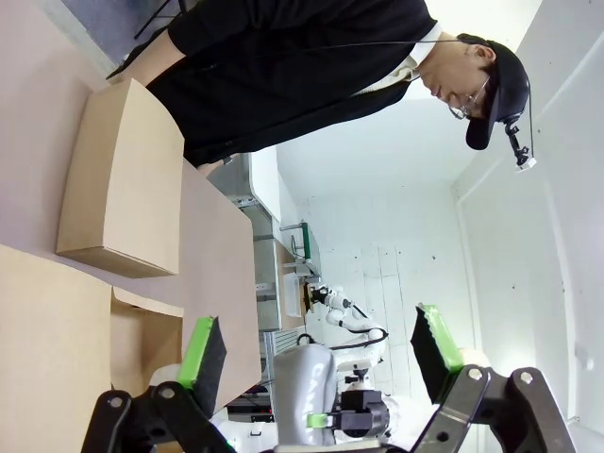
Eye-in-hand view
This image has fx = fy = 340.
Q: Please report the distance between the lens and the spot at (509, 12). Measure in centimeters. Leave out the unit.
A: 182.9
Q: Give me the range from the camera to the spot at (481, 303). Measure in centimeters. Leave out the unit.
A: 311.9
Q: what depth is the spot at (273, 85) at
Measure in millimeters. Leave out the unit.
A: 610
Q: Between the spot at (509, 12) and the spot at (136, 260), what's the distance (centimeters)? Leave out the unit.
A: 280.7
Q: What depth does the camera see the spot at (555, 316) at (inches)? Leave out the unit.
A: 78.3
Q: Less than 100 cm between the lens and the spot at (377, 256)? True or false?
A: False
